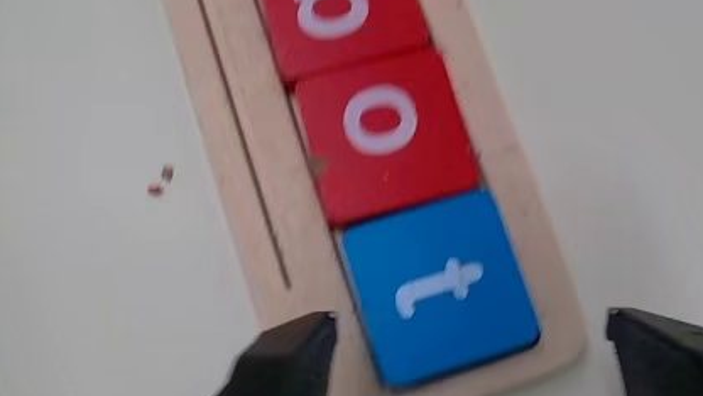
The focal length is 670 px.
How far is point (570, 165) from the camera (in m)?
0.148
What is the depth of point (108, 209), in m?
0.144
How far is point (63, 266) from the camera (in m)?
0.142
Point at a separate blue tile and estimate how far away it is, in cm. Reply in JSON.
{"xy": [436, 275], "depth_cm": 13.2}
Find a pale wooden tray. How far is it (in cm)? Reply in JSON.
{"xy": [283, 236], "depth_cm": 14.0}
